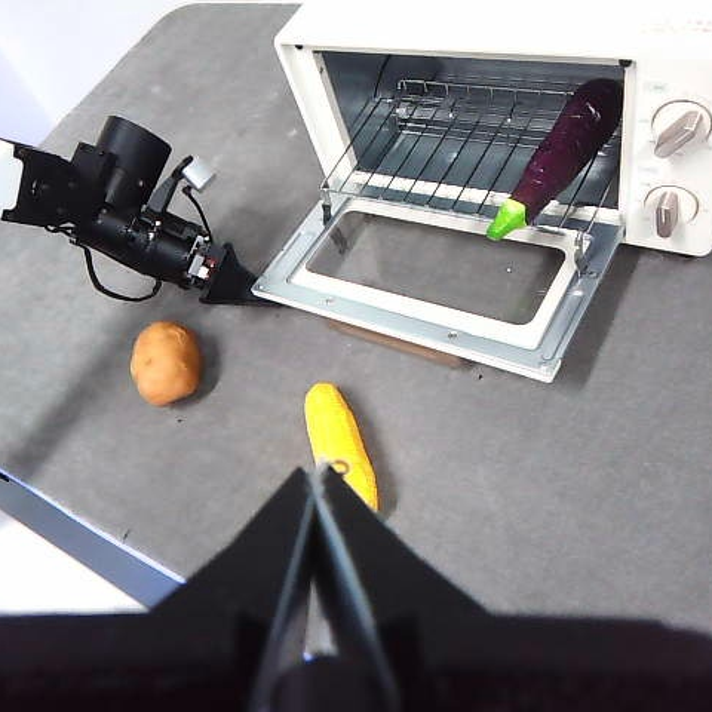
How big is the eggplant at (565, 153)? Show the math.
Physical span: about 14.1 cm
Endpoints: (516, 229), (614, 80)
Span in pixels = sqrt((614 - 516)^2 + (229 - 80)^2) = 178 px
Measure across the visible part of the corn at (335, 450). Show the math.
Physical span: about 3.8 cm
Endpoints: (314, 458), (360, 442)
Span in pixels = sqrt((360 - 314)^2 + (458 - 442)^2) = 49 px
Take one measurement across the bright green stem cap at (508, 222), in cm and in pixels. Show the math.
Physical span: about 3.1 cm
Endpoints: (500, 239), (519, 204)
Span in pixels = sqrt((519 - 500)^2 + (239 - 204)^2) = 40 px
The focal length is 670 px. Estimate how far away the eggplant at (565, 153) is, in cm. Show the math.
Depth = focal length * physical span / span in pixels = 670 * 14.1 / 178 = 53.1 cm
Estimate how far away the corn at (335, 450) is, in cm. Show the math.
Depth = focal length * physical span / span in pixels = 670 * 3.8 / 49 = 52.0 cm
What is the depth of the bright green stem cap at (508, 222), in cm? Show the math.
Depth = focal length * physical span / span in pixels = 670 * 3.1 / 40 = 51.9 cm
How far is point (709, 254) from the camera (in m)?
0.559
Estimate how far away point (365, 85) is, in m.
0.669
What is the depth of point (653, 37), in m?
0.423
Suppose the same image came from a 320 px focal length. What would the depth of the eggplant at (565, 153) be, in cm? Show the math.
Depth = focal length * physical span / span in pixels = 320 * 14.1 / 178 = 25.3 cm
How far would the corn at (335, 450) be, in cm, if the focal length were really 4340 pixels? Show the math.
Depth = focal length * physical span / span in pixels = 4340 * 3.8 / 49 = 336.6 cm
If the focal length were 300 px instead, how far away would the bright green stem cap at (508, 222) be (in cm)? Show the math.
Depth = focal length * physical span / span in pixels = 300 * 3.1 / 40 = 23.2 cm
